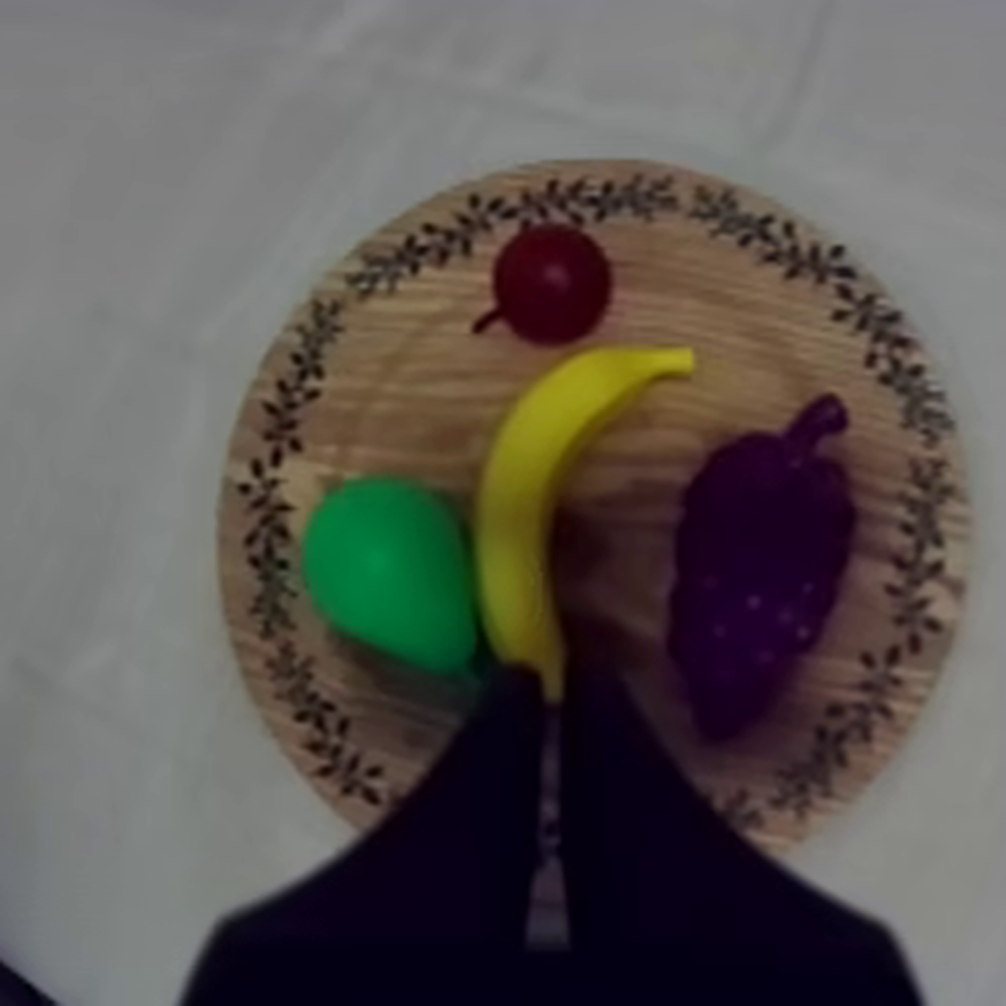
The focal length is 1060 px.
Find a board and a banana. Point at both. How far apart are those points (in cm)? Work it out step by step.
Board: at (874, 394), depth: about 41.2 cm
Banana: at (532, 503), depth: about 39.3 cm
Difference across the image: about 14.2 cm
Depth difference = 41.2 - 39.3 = 1.9 cm
Straight-line distance = sqrt(difference across the image^2 + depth difference^2) = sqrt(14.2^2 + 1.9^2) = 14.3 cm
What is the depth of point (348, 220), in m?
0.463
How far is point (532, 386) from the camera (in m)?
0.437
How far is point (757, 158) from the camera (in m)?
0.448
